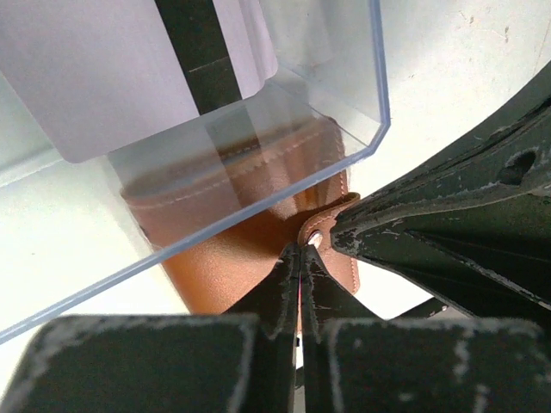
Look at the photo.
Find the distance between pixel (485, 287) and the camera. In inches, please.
It's roughly 4.5 inches from the lens.
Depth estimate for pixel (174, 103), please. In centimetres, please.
Depth: 9.9 centimetres.
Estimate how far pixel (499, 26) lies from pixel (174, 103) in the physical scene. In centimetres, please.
Estimated: 14.8 centimetres.
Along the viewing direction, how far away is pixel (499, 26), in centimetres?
That's 15.6 centimetres.
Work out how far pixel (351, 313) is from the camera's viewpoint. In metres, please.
About 0.081 metres.
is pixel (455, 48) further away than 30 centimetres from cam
No
